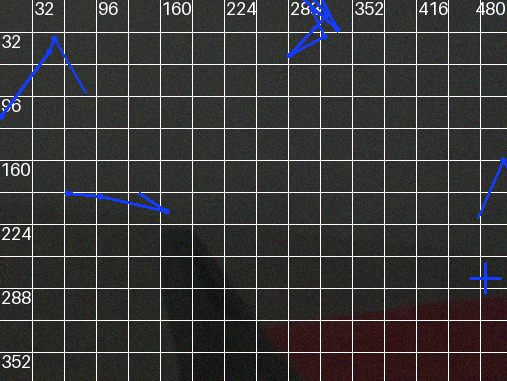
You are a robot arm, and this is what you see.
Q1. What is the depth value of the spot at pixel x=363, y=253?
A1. 498 mm

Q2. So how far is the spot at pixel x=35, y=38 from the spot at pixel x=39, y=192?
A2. 164 mm

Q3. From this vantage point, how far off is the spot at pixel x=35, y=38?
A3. 530 mm

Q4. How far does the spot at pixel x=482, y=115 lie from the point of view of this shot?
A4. 718 mm

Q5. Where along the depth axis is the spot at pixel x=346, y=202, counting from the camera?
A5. 716 mm

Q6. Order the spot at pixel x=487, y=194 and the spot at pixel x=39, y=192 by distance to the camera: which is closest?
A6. the spot at pixel x=39, y=192

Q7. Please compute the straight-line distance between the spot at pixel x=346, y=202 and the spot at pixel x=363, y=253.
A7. 222 mm

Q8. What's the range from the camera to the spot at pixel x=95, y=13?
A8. 539 mm

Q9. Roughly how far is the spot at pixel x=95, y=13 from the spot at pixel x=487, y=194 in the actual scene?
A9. 494 mm

